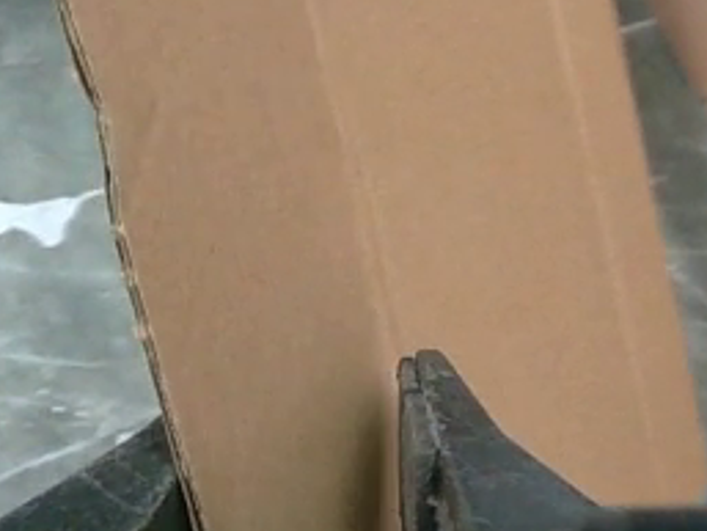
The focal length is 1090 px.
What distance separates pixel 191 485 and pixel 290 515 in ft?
0.090

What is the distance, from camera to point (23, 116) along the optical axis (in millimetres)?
367

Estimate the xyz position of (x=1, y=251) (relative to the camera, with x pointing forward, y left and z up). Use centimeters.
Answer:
(36.4, 11.8, 0.5)

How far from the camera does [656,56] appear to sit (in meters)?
0.378

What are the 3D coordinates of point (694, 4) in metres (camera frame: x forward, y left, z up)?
(0.345, -0.111, 0.085)

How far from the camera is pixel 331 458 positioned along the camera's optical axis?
0.448ft

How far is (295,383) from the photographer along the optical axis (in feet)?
0.436

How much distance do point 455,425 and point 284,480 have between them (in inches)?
0.95

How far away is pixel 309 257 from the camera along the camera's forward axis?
0.469 feet

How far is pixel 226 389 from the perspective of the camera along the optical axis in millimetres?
119

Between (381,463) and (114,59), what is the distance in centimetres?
6.7

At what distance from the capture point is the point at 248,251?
13.0 cm

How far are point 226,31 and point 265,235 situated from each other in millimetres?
26

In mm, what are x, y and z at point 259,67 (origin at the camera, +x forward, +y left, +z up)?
(140, 12, 26)

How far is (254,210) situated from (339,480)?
0.036 m

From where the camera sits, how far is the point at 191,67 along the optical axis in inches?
4.95

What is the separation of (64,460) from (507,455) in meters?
0.285

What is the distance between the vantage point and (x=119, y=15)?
0.115 m
